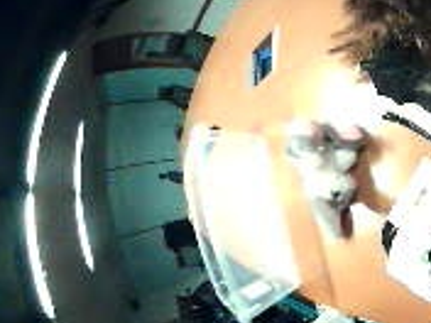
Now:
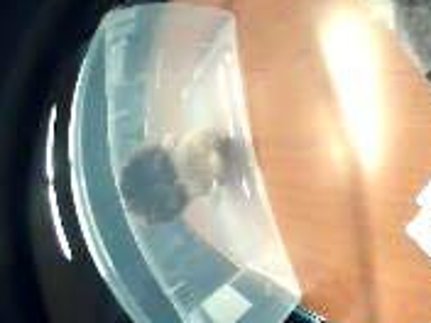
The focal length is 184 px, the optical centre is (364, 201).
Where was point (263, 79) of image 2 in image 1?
[282, 174]
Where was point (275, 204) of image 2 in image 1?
[288, 227]
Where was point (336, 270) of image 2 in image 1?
[313, 257]
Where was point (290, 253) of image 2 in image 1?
[294, 253]
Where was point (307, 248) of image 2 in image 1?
[301, 247]
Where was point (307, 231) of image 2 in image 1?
[301, 238]
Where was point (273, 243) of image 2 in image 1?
[286, 246]
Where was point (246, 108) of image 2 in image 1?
[276, 185]
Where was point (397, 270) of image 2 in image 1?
[332, 251]
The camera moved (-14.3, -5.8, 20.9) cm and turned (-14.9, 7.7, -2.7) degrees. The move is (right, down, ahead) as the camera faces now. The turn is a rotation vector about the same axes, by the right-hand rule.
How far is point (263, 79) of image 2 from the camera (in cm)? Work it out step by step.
Match in image 1: (282, 174)
Lens distortion: too large to triangulate
Depth ~ 13.7 cm
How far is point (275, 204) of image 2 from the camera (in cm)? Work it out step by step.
Match in image 1: (288, 227)
Lens distortion: too large to triangulate
Depth ~ 19.3 cm
